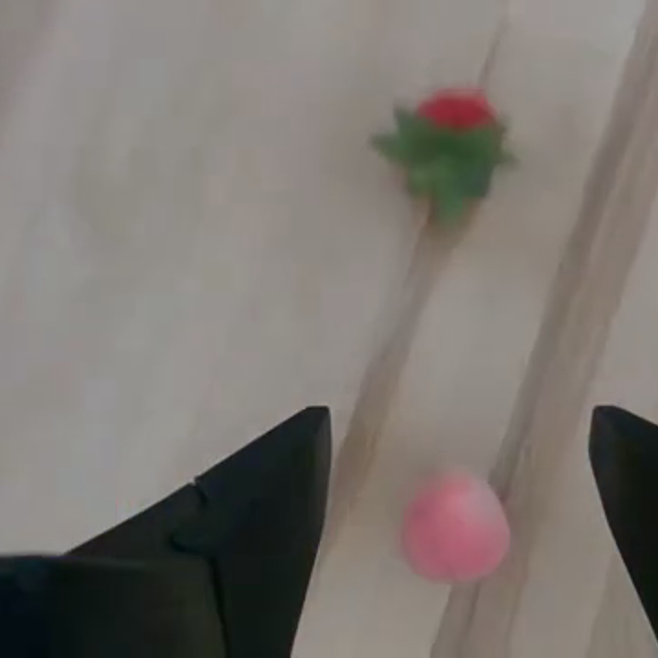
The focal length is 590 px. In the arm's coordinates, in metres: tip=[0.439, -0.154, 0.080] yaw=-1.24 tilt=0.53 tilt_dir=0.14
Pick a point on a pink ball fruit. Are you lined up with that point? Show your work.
Pink ball fruit: pixel (457, 527)
Where the gripper would land: (416, 435)
Error right in the picture: about 0.008 m
Error up in the picture: about -0.024 m
Picture right, in the arm's axes = (cos(yaw), sin(yaw)) = (cos(-1.24), sin(-1.24)) = (0.325, -0.946)
Picture up, in the arm's axes = (-sin(yaw), cos(yaw)) = (0.946, 0.325)
Move = error right * picture right + error up * picture up = 0.008 * (0.325, -0.946) + (-0.024) * (0.946, 0.325) = (-0.020, -0.015) m
New position = tip + move = (0.439, -0.154) + (-0.020, -0.015) = (0.419, -0.169) m
Distance to move = sqrt((-0.020)^2 + (-0.015)^2) = 0.025 m
Lined up (within 0.02 m)? 0.025 >= 0.02, so no
